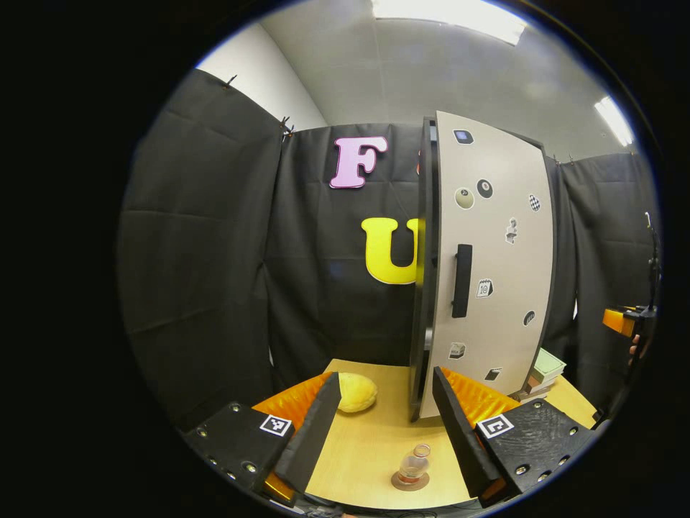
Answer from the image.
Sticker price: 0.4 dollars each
Operator: Give the depth of the cabinet door @ (496,259) relative to the camera. I need it in mm.
Robot: 417 mm
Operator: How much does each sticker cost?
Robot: Each sticker costs 0.4 dollars.
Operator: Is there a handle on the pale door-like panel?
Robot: Yes, there is a black handle on it.
Operator: What distance is there between the cabinet door @ (496,259) and the surface at (325,350) (mm)?
Robot: 882 mm
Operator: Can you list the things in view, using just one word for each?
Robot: Letters, door, handle, stickers, bottle, curtains, lights, gripper
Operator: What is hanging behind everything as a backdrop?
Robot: Dark black fabric is hung up as a backdrop.
